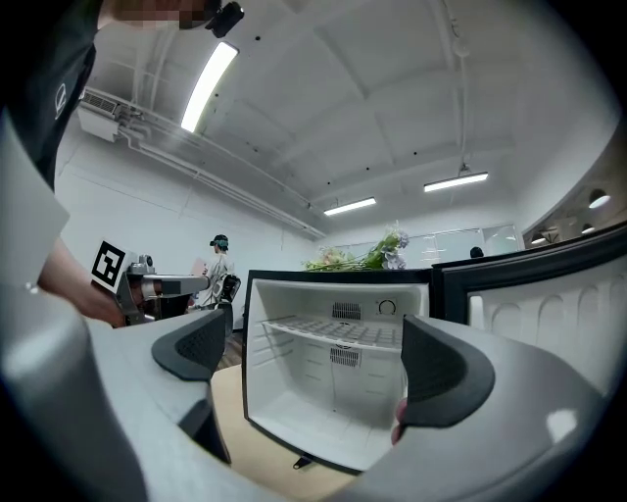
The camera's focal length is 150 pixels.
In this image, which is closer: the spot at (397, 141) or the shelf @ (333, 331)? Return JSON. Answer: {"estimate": "shelf @ (333, 331)"}
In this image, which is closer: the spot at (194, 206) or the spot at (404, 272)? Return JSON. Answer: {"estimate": "spot at (404, 272)"}
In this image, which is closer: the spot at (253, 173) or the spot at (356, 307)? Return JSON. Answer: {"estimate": "spot at (356, 307)"}
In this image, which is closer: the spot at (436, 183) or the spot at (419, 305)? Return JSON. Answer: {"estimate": "spot at (419, 305)"}
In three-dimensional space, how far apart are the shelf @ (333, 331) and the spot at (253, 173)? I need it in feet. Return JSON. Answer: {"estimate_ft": 12.7}
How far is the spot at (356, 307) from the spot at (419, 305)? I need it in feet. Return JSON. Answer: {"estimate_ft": 0.8}
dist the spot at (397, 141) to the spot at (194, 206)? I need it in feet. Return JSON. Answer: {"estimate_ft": 14.2}
